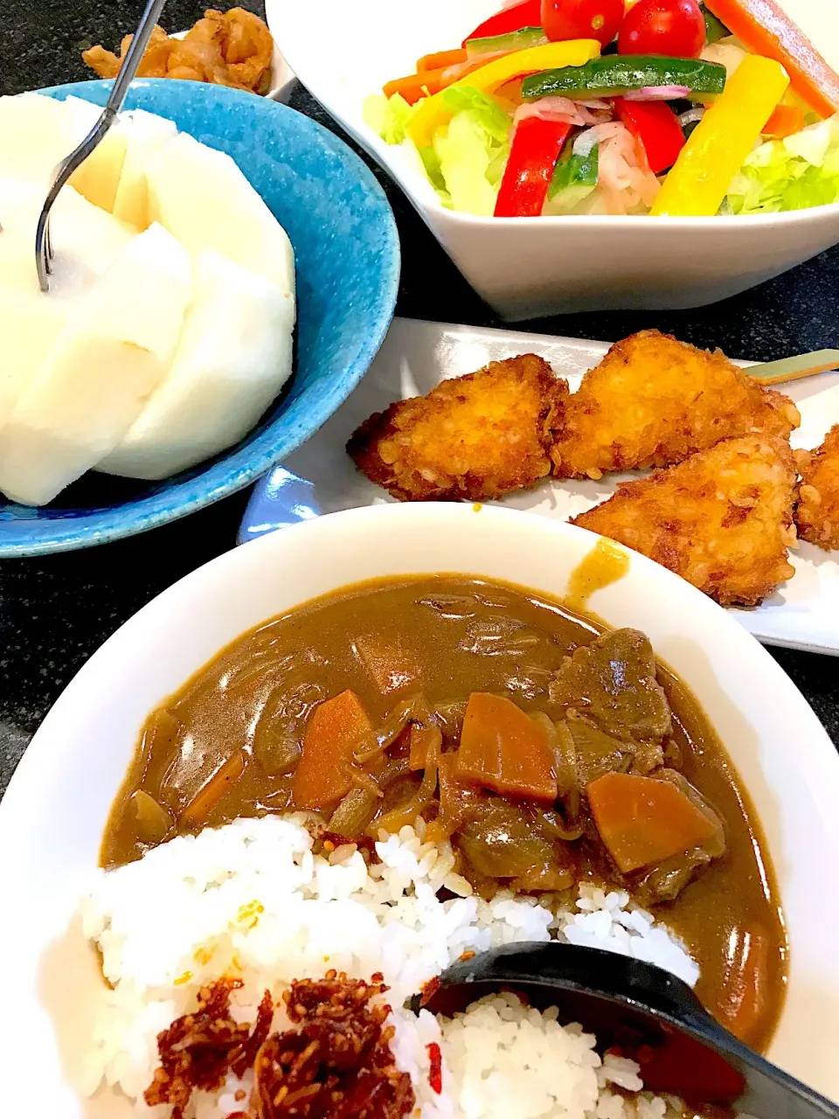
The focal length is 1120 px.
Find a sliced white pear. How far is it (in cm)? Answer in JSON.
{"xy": [212, 372], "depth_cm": 31.9}
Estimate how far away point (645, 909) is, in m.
0.29
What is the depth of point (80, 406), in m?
0.32
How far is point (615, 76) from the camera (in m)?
0.40
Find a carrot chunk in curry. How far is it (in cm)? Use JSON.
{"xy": [646, 819], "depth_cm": 28.3}
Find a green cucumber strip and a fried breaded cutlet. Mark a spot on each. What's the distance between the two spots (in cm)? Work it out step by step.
Green cucumber strip: at (627, 77), depth ≈ 40.4 cm
Fried breaded cutlet: at (662, 408), depth ≈ 38.4 cm
Offset across the image ≈ 12.2 cm
Depth offset = 40.4 − 38.4 = 2.0 cm
Total distance = √(offset across the image² + depth offset²) = √(12.2² + 2.0²) = 12.4 cm
